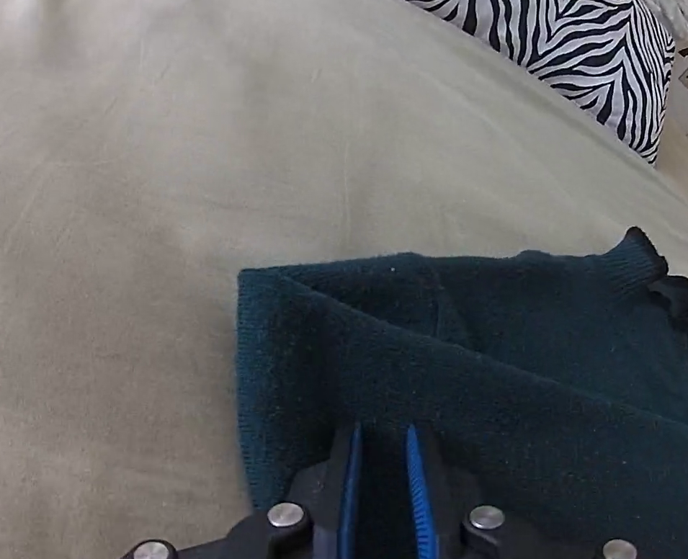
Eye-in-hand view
Point (487,217) — depth?
Answer:
199 mm
point (564,118) vs point (431,449), which is further away
Answer:
point (564,118)
the depth at point (444,500)?
Answer:
79 mm
what is distance of point (498,98) to the camera
Answer:
318 mm
What distance separates point (338,293) from the camera?
Answer:
129 mm
Find the distance between point (300,261) and the camera.
Answer:
138 mm
